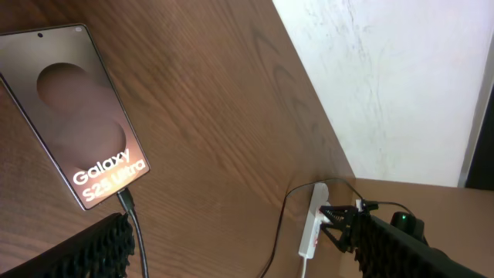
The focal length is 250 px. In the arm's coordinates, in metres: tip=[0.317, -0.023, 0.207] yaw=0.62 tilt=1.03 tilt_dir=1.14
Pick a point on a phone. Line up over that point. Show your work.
Phone: pixel (55, 77)
Going straight down, the gripper lands at: (46, 173)
Offset right in the picture ≈ 0.003 m
Offset up in the picture ≈ 0.084 m
Picture right, in the arm's axes = (cos(yaw), sin(yaw)) = (cos(0.62), sin(0.62)) = (0.814, 0.581)
Picture up, in the arm's axes = (-sin(yaw), cos(yaw)) = (-0.581, 0.814)
Move = offset right · picture right + offset up · picture up = 0.003 · (0.814, 0.581) + 0.084 · (-0.581, 0.814) = (-0.046, 0.070) m
Goal = tip + move = (0.317, -0.023) + (-0.046, 0.070) = (0.271, 0.047) m
Distance to move = √((-0.046)² + 0.070²) = 0.084 m
Lined up already (within 0.02 m)? 0.084 ≥ 0.02, so no
